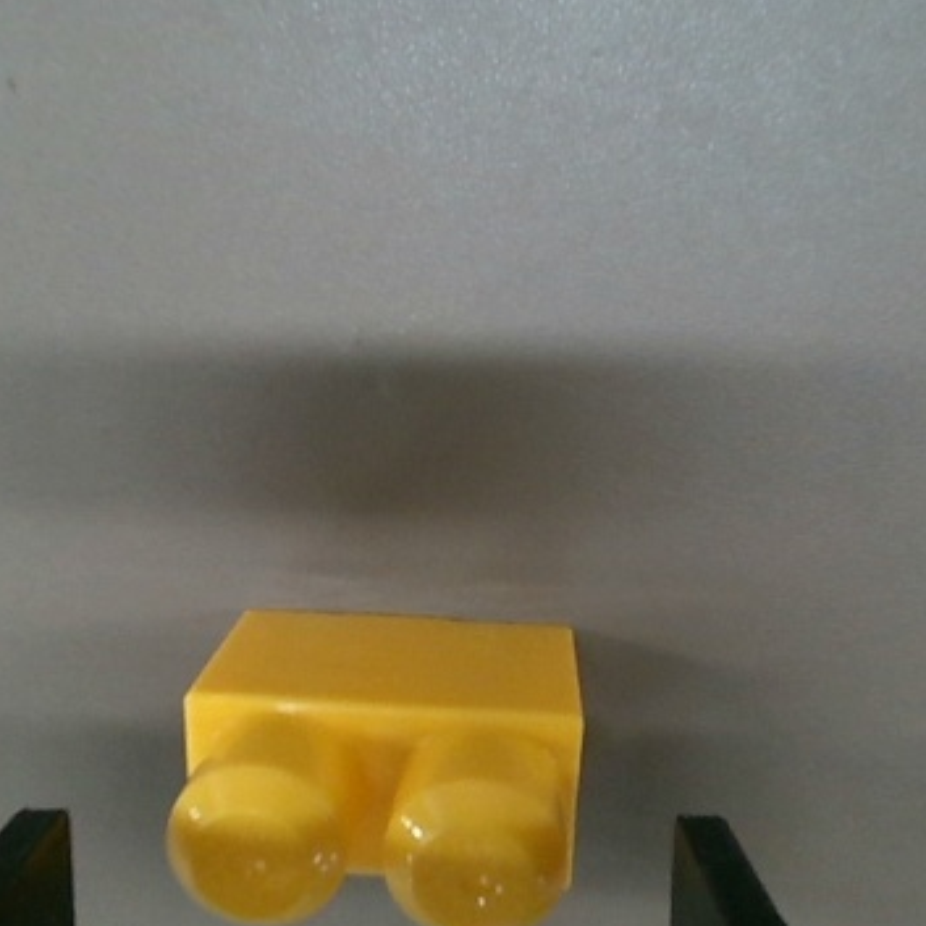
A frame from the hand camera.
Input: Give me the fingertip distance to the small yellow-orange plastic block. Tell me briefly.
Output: It's 20 millimeters.
